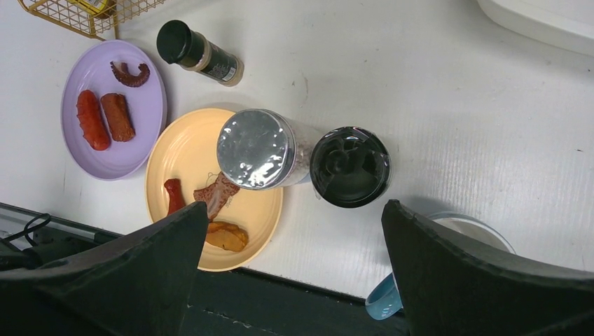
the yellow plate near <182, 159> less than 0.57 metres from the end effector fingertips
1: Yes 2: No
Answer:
1
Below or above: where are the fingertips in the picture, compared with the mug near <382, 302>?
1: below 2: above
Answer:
2
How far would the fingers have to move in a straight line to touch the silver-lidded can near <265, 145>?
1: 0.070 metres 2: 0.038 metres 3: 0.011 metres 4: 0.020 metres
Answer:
1
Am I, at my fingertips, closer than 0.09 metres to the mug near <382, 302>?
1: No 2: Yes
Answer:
1
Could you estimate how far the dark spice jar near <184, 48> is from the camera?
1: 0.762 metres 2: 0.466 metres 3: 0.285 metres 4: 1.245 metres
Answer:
3
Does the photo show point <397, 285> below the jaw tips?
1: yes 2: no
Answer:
1
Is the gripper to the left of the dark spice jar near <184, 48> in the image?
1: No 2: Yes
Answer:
1
